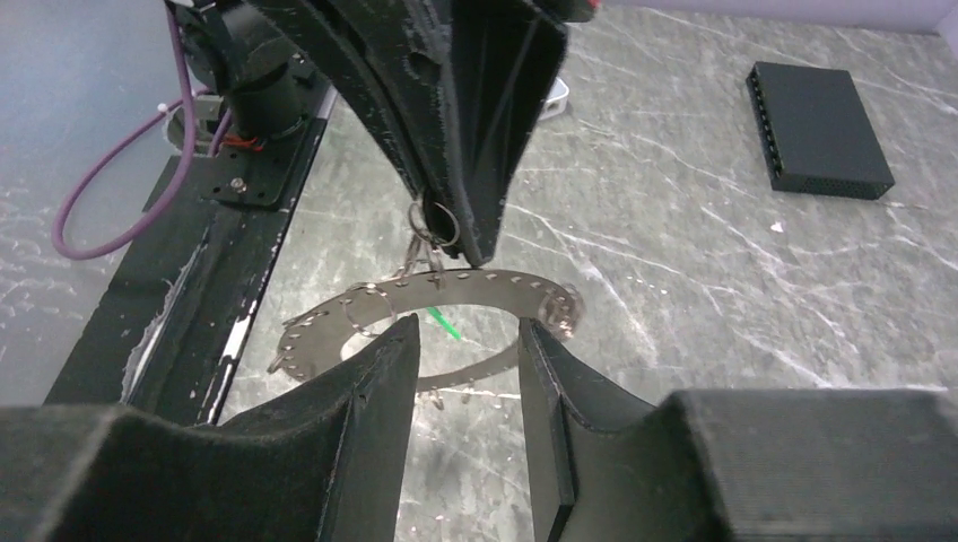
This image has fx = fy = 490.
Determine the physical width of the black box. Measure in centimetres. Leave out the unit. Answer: 10.8
